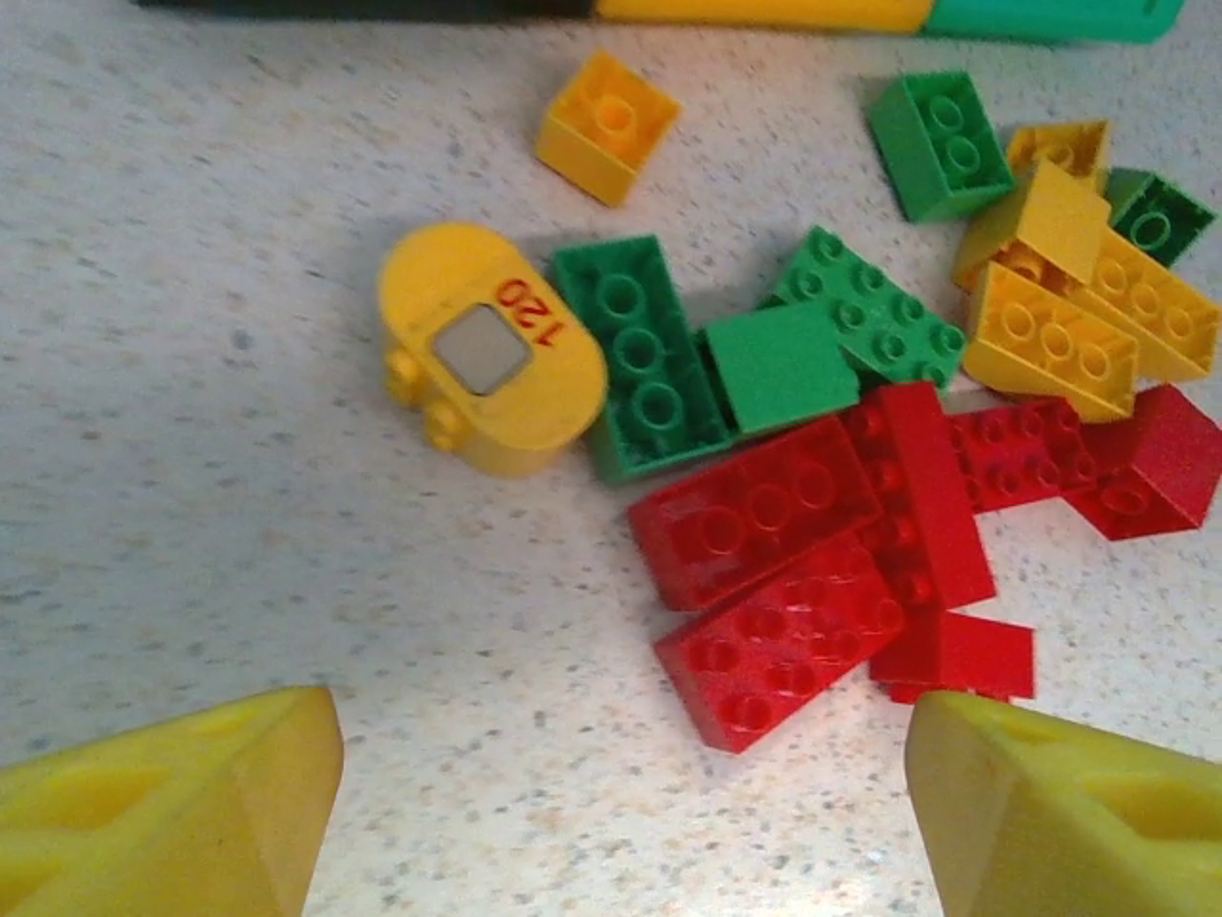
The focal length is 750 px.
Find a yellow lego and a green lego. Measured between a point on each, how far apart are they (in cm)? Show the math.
Yellow lego: pixel (604, 125), depth ≈ 22.2 cm
Green lego: pixel (936, 138), depth ≈ 25.9 cm
Gap in the image plane ≈ 11.7 cm
Depth gap = 25.9 − 22.2 = 3.7 cm
Straight-line distance = √(gap in the image plane² + depth gap²) = √(11.7² + 3.7²) = 12.3 cm
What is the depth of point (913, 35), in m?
0.29
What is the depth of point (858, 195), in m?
0.27
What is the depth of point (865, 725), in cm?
21.7
